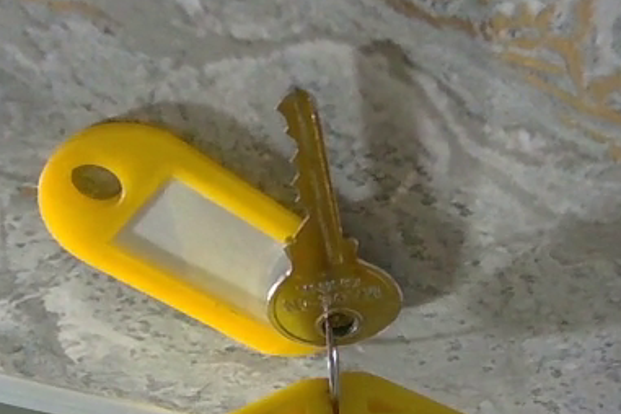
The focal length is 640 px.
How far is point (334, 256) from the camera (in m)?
0.08
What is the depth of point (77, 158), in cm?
7.5
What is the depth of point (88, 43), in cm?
6.7
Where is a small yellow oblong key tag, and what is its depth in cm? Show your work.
Location: (136, 201)
Endpoints: (50, 158), (281, 276)
Apparent span = sqrt((281 - 50)^2 + (276 - 158)^2) = 259 px
Real span ≈ 3.4 cm
Depth = focal length * real span / apparent span = 640 * 3.4 / 259 = 8.4 cm
